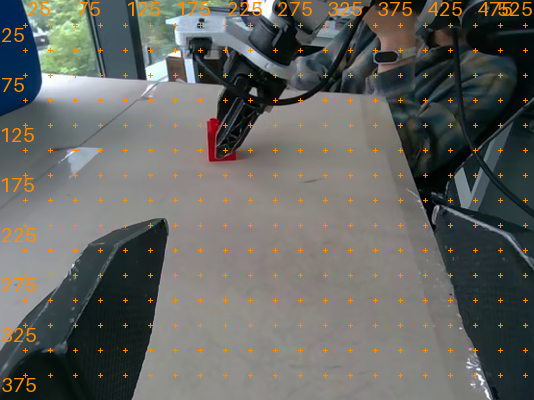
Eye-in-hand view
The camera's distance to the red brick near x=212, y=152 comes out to 40 cm.
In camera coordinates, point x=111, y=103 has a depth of 55 cm.
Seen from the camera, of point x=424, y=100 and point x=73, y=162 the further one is point x=424, y=100.
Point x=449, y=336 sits 23 cm from the camera.
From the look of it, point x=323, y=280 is 27 cm from the camera.
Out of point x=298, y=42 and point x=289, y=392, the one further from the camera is point x=298, y=42.
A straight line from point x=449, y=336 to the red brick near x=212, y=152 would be 27 cm long.
